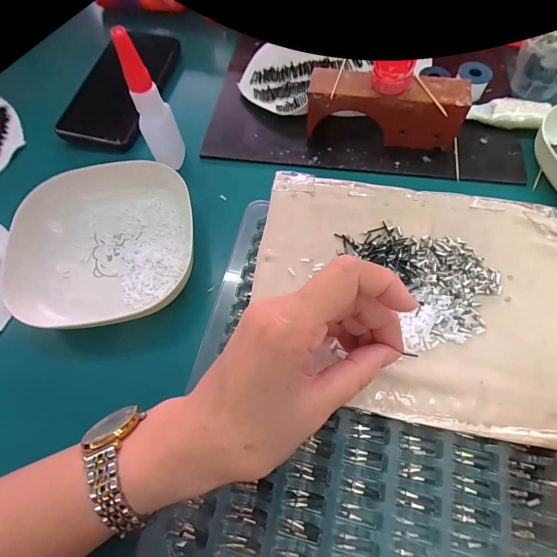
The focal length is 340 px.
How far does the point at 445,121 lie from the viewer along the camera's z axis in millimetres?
292

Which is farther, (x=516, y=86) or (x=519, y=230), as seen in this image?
(x=516, y=86)

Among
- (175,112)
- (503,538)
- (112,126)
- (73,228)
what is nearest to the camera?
(503,538)

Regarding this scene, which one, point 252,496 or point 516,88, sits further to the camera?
point 516,88

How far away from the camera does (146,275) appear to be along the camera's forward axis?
0.27m

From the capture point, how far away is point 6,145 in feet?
1.11

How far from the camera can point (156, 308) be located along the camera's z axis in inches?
9.63

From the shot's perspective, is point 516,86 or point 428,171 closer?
point 428,171

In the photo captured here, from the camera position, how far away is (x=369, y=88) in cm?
28.4

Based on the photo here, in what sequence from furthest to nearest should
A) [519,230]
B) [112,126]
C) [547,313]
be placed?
1. [112,126]
2. [519,230]
3. [547,313]

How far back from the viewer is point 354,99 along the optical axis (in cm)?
28.7

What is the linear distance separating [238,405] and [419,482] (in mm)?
129

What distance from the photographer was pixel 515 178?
11.85 inches

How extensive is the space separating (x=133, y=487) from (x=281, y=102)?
1.123 ft

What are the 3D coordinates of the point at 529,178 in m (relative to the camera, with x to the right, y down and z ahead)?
(0.222, -0.089, 0.299)

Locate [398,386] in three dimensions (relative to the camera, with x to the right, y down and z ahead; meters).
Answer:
(0.075, 0.068, 0.213)

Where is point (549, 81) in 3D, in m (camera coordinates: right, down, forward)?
(0.263, -0.191, 0.329)

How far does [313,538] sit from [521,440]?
0.438 ft

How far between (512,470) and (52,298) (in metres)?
0.34

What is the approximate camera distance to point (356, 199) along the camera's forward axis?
274 mm

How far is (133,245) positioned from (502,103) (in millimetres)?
362

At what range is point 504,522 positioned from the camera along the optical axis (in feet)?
0.62

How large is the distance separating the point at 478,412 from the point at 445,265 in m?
0.10
